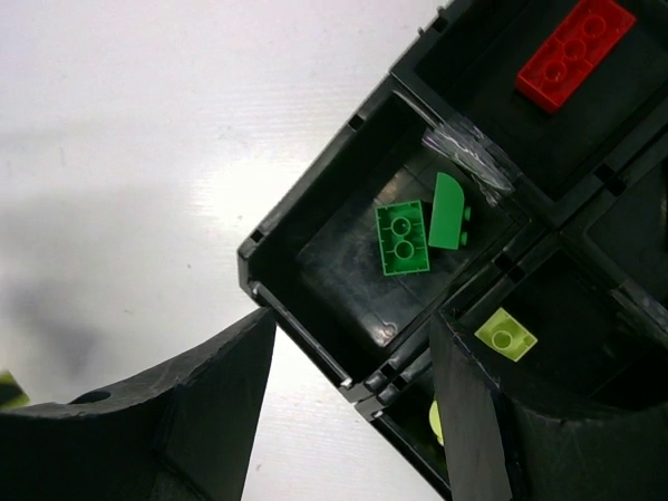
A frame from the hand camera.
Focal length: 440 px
[request] Pushing the yellow-green lego located at (x=502, y=334) from its left side in the image, would it travel toward the edge or the middle of the photo?
[reply] the edge
[request] Which side edge of the image is the yellow-green lego located at (x=502, y=334) not close to, left or right?
[reply] left
